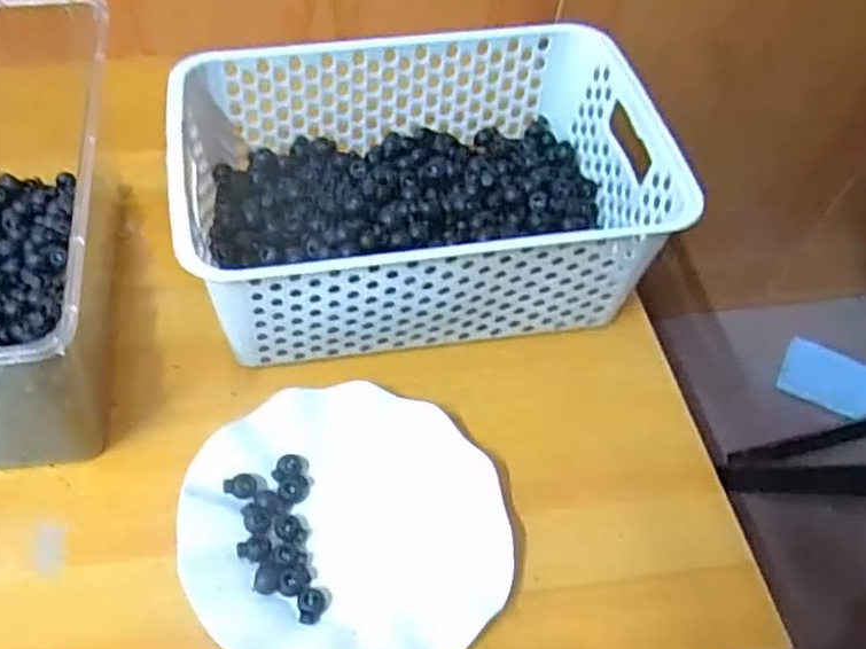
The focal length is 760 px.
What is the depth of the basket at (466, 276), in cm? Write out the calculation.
Edge pixels: (169, 231), (698, 180)
True size ≈ 36.6 cm
Apparent size = sqrt((698 - 169)^2 + (231 - 180)^2) = 531 px
Depth = focal length * true size / apparent size = 760 * 36.6 / 531 = 52.4 cm
